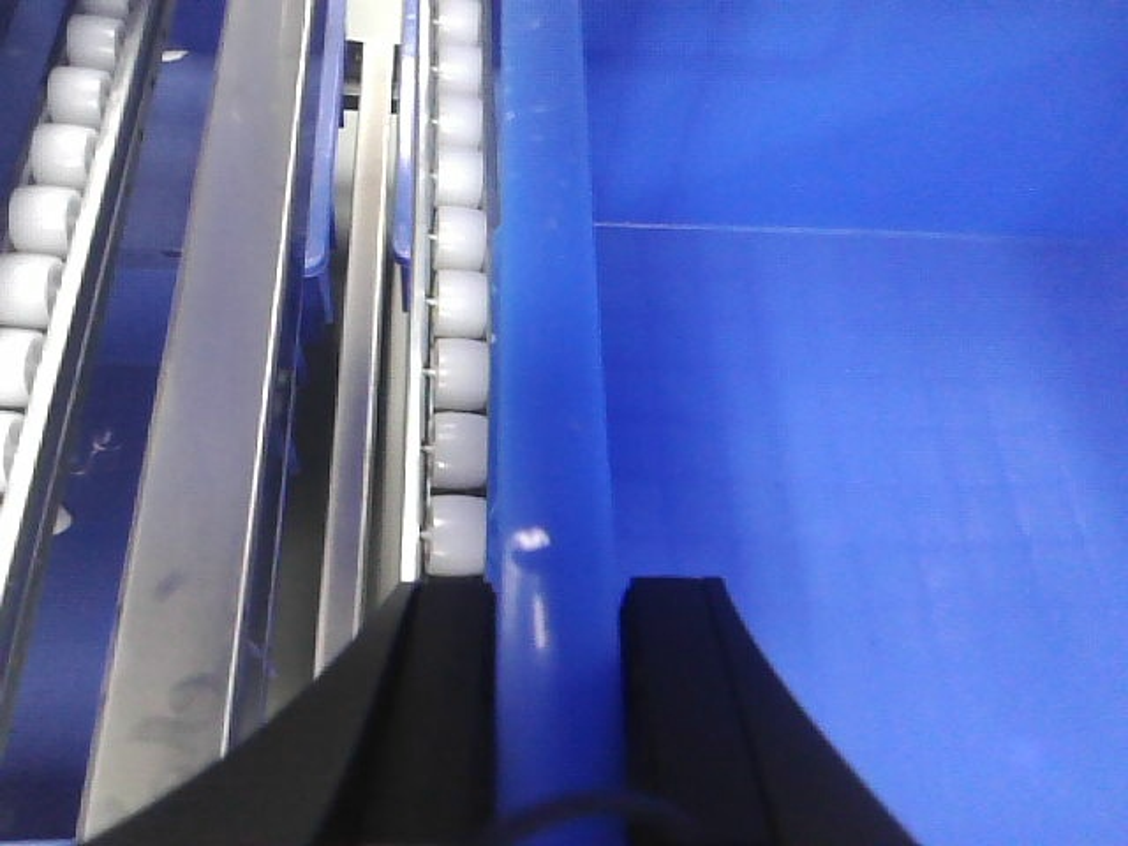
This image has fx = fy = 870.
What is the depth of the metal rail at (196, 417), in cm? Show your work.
True span: about 3.8 cm
Edges: (154, 410), (264, 429)
Span in pixels = sqrt((264 - 154)^2 + (429 - 410)^2) = 112 px
Depth = focal length * true span / span in pixels = 870 * 3.8 / 112 = 29.5 cm
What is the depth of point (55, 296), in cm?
36.0
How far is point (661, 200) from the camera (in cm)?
33.3
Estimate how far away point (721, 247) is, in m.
0.341
